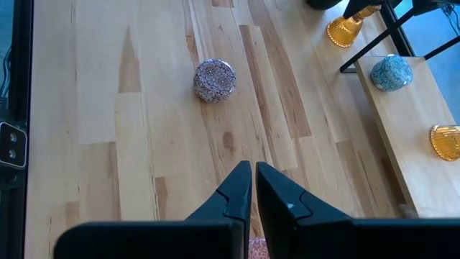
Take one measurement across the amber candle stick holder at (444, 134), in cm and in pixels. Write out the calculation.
Physical size ≈ 6.1 cm
Opposite edges: (444, 126), (444, 159)
Size in the image = 159 − 126 = 33 px
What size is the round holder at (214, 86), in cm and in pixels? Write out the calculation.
Physical size ≈ 6.5 cm
Opposite edges: (215, 59), (215, 102)
Size in the image = 102 − 59 = 43 px
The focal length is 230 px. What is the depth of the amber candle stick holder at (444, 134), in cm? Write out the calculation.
Distance = focal length × physical size ÷ size in the image = 230 × 6.1 ÷ 33 = 42.5 cm
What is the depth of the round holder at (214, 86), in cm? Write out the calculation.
Distance = focal length × physical size ÷ size in the image = 230 × 6.5 ÷ 43 = 34.8 cm
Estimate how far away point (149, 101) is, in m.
0.340
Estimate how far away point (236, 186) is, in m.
0.077
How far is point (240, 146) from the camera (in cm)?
36.3
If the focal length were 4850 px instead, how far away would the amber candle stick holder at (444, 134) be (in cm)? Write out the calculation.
Distance = focal length × physical size ÷ size in the image = 4850 × 6.1 ÷ 33 = 896.5 cm
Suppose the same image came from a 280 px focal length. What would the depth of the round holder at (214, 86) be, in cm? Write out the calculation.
Distance = focal length × physical size ÷ size in the image = 280 × 6.5 ÷ 43 = 42.3 cm
